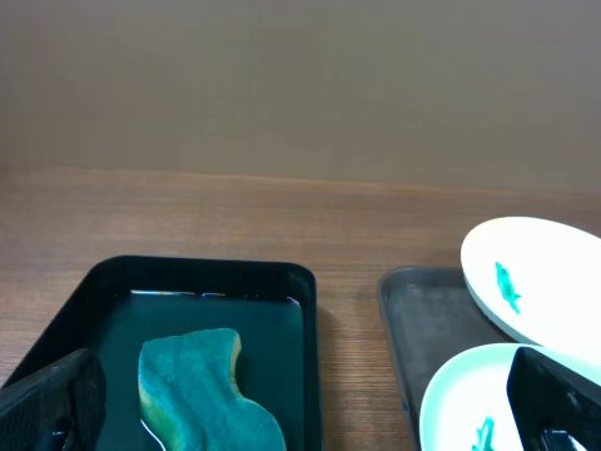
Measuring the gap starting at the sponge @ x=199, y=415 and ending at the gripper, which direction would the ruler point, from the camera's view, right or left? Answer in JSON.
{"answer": "right"}
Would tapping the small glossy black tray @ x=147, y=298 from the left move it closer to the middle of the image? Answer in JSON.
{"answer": "yes"}
